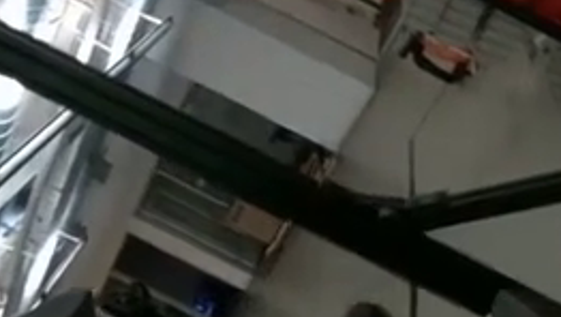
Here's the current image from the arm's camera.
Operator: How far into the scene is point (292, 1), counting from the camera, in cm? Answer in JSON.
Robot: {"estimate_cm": 535.9}
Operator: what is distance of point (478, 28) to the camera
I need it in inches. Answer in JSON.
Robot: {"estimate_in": 104.5}
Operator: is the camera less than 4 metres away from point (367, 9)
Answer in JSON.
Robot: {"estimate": false}
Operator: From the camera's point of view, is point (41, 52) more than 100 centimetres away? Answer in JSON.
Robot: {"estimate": false}
